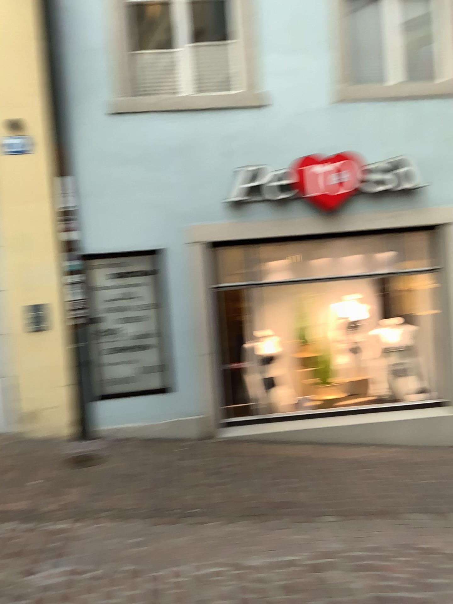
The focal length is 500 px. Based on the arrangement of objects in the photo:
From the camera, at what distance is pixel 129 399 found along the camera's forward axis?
183 inches

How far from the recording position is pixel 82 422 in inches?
180

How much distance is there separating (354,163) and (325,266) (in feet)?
3.25

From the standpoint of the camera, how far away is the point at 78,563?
259cm

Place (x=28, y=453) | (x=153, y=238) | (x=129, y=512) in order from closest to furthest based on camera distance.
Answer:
1. (x=129, y=512)
2. (x=28, y=453)
3. (x=153, y=238)

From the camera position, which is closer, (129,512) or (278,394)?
(129,512)

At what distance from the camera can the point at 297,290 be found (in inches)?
194

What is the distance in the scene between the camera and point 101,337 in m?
4.62

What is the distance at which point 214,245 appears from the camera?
4711 mm

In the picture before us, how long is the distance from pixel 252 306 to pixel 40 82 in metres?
2.77

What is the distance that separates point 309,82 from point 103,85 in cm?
188

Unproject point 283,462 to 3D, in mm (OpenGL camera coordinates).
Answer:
(474, -1374, -4137)

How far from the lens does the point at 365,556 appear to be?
2785 millimetres

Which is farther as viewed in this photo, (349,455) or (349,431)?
(349,431)

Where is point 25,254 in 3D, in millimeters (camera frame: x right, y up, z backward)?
(-1766, 359, -4453)

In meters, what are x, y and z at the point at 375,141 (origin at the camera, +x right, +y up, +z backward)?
(1.39, 1.43, -4.66)

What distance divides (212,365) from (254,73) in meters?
2.74

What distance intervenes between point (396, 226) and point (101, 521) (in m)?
3.50

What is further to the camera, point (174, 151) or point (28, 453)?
point (174, 151)

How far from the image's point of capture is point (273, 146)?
4.65 m

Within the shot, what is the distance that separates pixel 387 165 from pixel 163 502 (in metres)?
3.42

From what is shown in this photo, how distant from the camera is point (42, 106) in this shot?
174 inches

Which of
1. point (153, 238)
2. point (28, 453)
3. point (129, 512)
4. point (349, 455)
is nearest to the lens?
point (129, 512)
